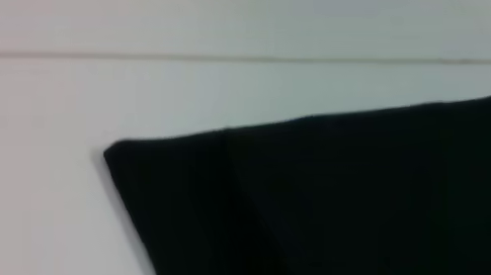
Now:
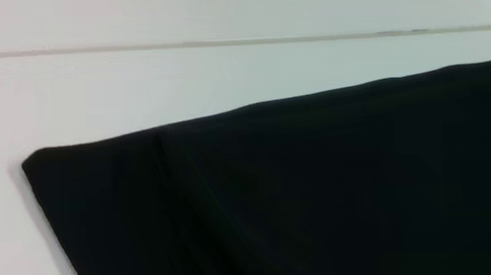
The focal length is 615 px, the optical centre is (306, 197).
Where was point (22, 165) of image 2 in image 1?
[104, 153]
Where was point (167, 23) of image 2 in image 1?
[236, 37]
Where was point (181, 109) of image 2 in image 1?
[246, 116]
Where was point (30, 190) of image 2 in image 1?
[111, 178]
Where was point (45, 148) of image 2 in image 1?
[126, 139]
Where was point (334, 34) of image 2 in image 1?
[388, 58]
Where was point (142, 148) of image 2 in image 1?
[211, 148]
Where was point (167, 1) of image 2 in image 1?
[237, 17]
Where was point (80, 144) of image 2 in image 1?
[156, 140]
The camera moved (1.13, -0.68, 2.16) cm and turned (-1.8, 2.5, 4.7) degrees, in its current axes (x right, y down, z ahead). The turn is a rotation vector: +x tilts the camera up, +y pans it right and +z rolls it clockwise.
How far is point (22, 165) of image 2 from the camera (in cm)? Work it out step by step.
Same point in image 1: (104, 153)
Lens distortion: small
Without the rotation = (104, 153) rotated by (1.8, -2.5, -4.7) degrees = (70, 151)
Parallax in x = 70 - 22 = 48 px
Pixels from centre = 70 - 306 = -236 px
Depth = (focal length * move right - pixels from centre * move ahead) / parallax = (615 * 1.13 - (-236) * 2.16) / 48 = (694.95 - (-509.76)) / 48 = 1204.71 / 48 = 25.1 cm
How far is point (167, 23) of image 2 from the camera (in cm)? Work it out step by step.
Same point in image 1: (236, 37)
Lens distortion: small
Without the rotation = (236, 37) rotated by (1.8, -2.5, -4.7) degrees = (194, 23)
Parallax in x = 194 - 167 = 27 px
Pixels from centre = 194 - 306 = -112 px
Depth = (focal length * move right - pixels from centre * move ahead) / parallax = (615 * 1.13 - (-112) * 2.16) / 27 = (694.95 - (-241.92)) / 27 = 936.87 / 27 = 34.7 cm
